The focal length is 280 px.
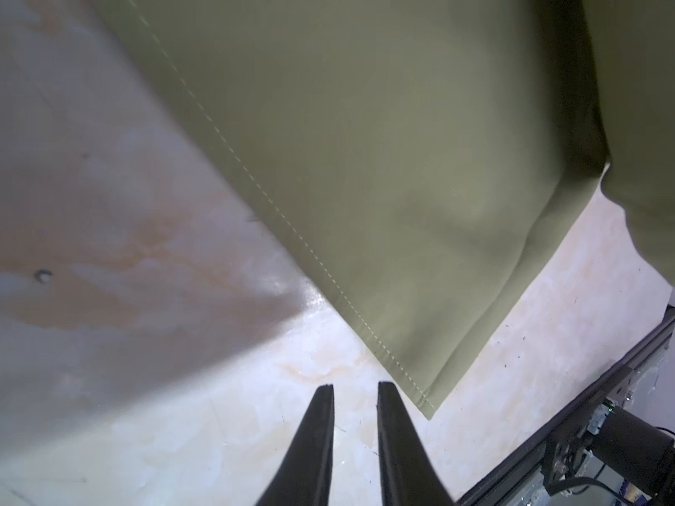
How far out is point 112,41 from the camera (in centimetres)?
7.3

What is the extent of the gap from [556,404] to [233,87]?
0.389m

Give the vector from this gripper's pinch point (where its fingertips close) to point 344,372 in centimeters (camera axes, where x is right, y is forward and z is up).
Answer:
(-0.1, 4.4, -0.7)

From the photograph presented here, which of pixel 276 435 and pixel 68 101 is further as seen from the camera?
pixel 276 435

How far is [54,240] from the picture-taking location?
0.080 meters

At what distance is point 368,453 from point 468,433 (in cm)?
10.0

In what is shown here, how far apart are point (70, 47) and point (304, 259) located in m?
0.083

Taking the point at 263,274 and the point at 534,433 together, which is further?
the point at 534,433

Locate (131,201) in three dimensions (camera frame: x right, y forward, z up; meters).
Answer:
(-0.059, 0.085, 0.014)

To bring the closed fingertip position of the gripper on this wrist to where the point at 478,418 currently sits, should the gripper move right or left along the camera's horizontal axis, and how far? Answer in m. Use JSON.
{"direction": "right", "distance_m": 0.105}

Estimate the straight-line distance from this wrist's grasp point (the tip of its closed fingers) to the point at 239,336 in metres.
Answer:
0.048

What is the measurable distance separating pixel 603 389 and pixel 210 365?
462 millimetres

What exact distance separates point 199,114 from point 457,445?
252 mm

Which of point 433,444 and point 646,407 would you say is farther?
point 646,407

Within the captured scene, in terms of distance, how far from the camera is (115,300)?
0.295 ft

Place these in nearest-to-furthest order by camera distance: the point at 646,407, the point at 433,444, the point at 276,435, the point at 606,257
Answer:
1. the point at 276,435
2. the point at 433,444
3. the point at 606,257
4. the point at 646,407

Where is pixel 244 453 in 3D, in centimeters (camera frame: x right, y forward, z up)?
(-3.9, 12.6, -7.9)

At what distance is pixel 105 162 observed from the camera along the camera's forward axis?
80mm

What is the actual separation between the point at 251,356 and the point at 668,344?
74.2 centimetres

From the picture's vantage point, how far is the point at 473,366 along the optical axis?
19.4 centimetres

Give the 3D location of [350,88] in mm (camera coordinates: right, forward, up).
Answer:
(5, 88, 49)

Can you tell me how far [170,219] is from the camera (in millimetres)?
90

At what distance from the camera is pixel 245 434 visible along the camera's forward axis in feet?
0.405

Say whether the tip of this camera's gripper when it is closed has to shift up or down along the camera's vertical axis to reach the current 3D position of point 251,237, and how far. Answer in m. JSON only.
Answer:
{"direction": "up", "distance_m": 0.053}

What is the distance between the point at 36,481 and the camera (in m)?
0.094

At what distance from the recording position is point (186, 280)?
0.097 metres

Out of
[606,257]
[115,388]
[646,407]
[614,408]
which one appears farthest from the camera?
[646,407]
